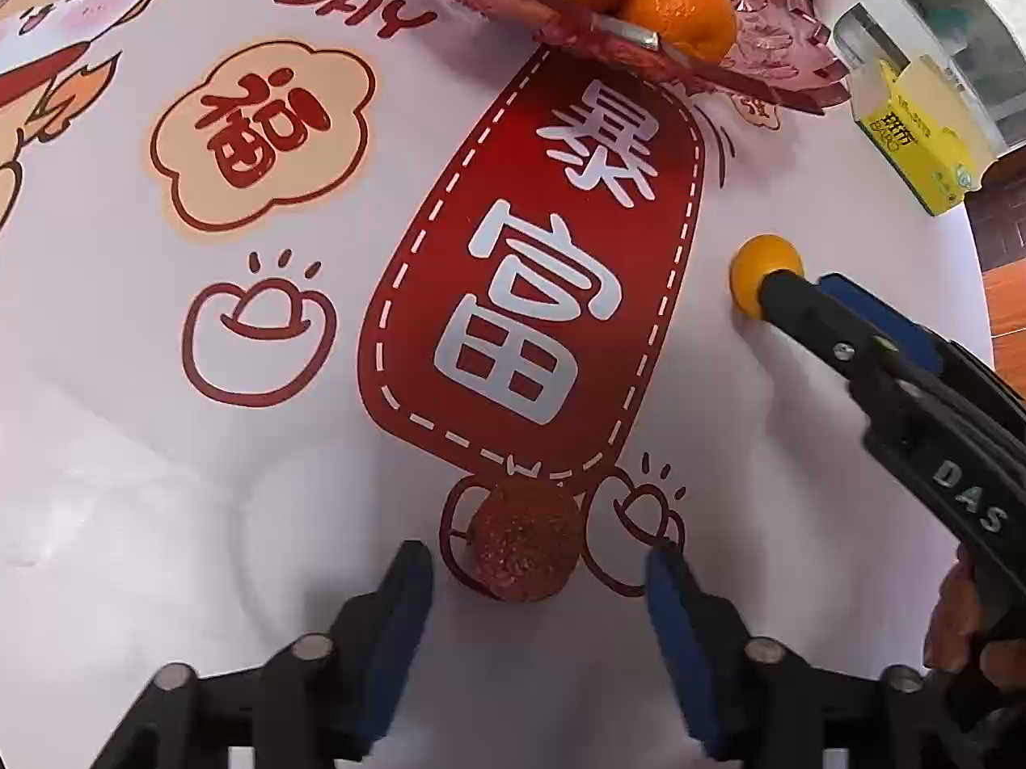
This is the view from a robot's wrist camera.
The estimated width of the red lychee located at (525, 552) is 3cm.
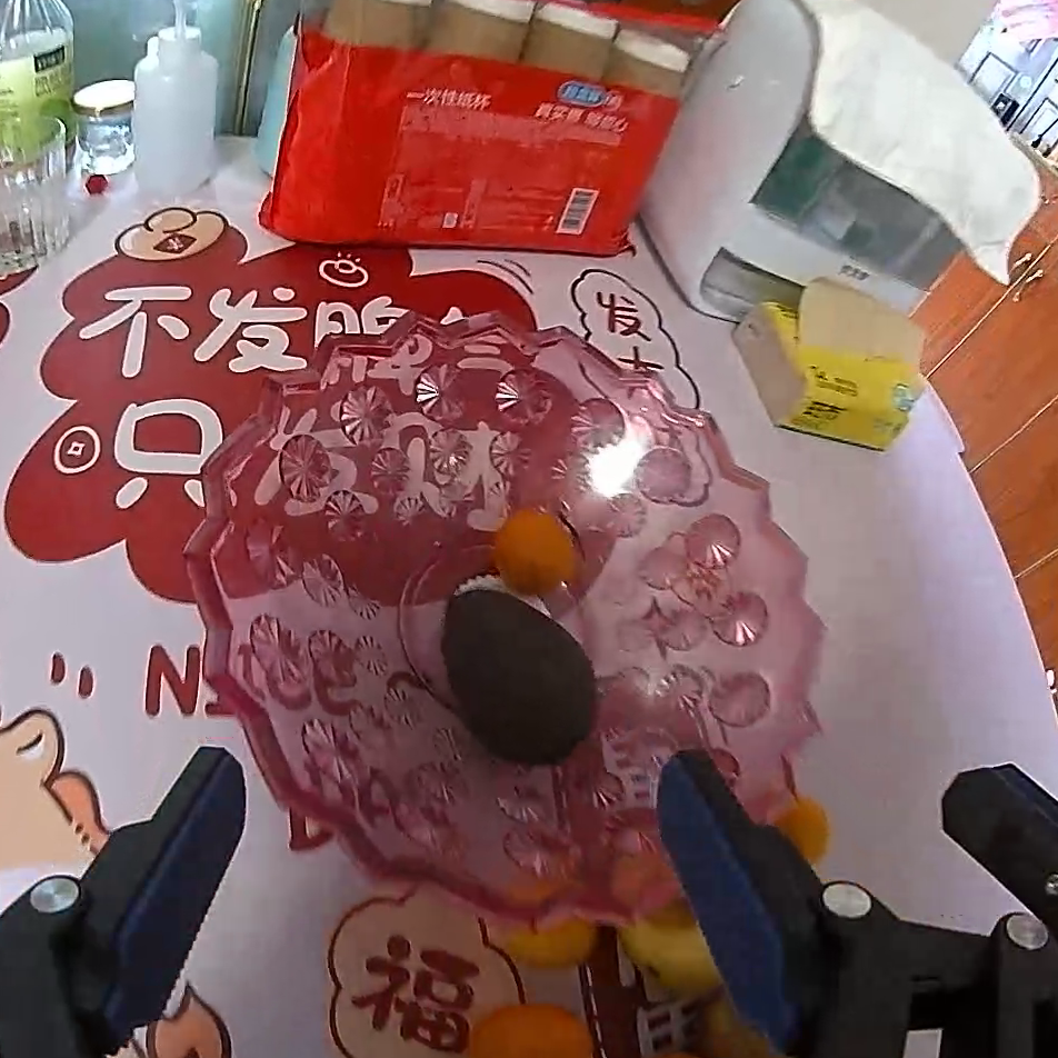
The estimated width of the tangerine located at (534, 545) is 4cm.
